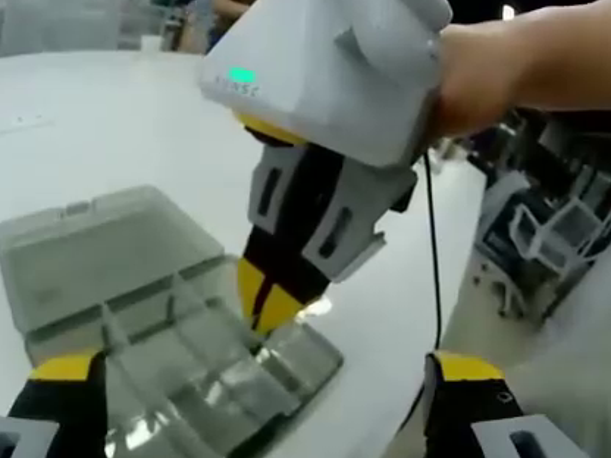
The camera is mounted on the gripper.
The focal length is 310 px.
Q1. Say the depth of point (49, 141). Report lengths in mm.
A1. 302

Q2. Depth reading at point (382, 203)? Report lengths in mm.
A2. 130

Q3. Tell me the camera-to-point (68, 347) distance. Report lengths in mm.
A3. 137

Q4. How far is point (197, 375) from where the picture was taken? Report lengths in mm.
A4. 188

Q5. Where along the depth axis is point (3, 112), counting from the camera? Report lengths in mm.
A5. 302

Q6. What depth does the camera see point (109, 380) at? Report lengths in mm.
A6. 154

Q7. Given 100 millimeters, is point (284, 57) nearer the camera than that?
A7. yep

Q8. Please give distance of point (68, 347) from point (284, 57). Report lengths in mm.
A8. 191

